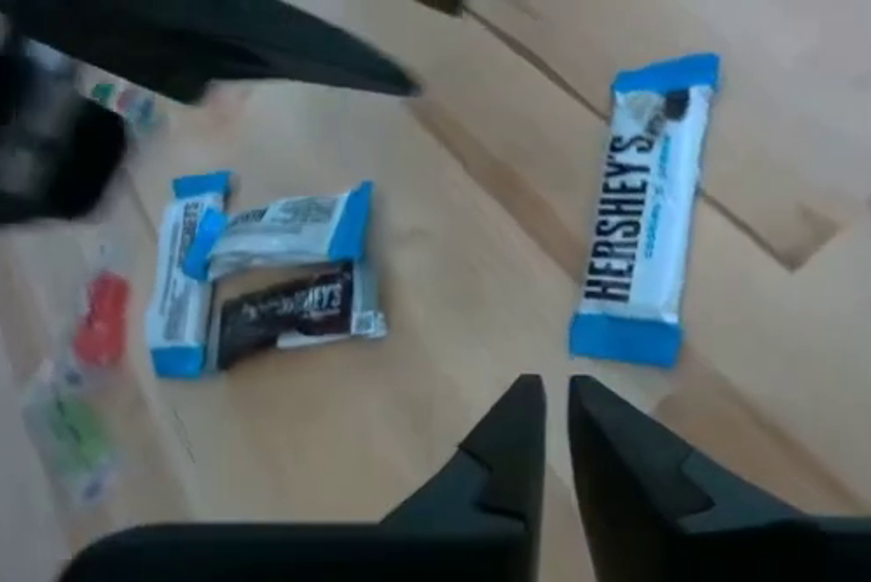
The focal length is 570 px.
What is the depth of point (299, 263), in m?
0.22
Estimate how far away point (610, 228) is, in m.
0.17
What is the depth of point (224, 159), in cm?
26.9
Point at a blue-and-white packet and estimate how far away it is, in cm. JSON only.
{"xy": [625, 329], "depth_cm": 16.5}
